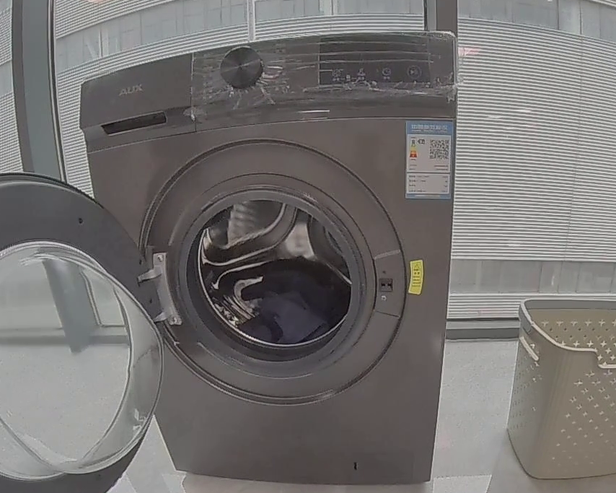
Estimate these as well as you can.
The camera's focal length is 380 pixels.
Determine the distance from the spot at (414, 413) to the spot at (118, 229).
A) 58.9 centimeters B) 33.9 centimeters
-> A) 58.9 centimeters
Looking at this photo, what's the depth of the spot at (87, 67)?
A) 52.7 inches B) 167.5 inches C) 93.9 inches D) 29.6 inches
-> A) 52.7 inches
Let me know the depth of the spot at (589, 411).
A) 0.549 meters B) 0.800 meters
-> A) 0.549 meters
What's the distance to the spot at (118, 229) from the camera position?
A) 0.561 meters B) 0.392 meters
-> A) 0.561 meters
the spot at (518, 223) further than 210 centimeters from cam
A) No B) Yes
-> A) No
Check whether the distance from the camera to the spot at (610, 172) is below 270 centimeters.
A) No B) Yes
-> B) Yes
